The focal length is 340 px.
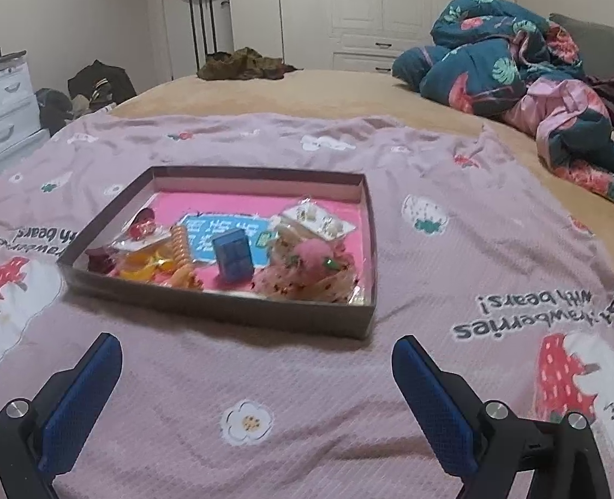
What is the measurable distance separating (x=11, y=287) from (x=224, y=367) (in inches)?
10.92

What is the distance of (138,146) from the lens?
58.3cm

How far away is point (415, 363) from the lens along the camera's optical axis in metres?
0.097

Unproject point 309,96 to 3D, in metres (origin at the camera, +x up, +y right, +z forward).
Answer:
(0.489, 0.019, 1.004)

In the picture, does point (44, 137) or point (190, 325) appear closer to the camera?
point (190, 325)

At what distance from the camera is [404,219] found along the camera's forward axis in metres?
0.390

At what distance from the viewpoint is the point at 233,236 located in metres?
0.298

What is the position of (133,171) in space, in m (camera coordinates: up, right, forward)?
(0.135, -0.291, 0.504)

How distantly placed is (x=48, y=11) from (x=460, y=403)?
2.685m

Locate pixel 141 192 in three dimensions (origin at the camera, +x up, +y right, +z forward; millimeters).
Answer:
(80, -229, 421)

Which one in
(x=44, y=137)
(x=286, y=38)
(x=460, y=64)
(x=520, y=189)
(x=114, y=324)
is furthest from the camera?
(x=286, y=38)

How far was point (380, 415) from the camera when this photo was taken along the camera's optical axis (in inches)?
8.01

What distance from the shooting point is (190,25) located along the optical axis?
105.46 inches

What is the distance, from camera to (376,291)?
26.2 centimetres

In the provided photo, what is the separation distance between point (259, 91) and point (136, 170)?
0.704 m

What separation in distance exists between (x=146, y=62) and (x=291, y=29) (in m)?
1.541

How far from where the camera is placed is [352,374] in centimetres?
23.5

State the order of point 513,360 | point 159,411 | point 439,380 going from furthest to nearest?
point 513,360, point 159,411, point 439,380

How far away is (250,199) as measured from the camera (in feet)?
1.438

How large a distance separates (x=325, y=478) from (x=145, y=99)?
1314 millimetres

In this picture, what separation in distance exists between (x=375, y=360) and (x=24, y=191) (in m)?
0.624

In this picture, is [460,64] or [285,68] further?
[285,68]

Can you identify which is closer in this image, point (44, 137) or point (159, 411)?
point (159, 411)
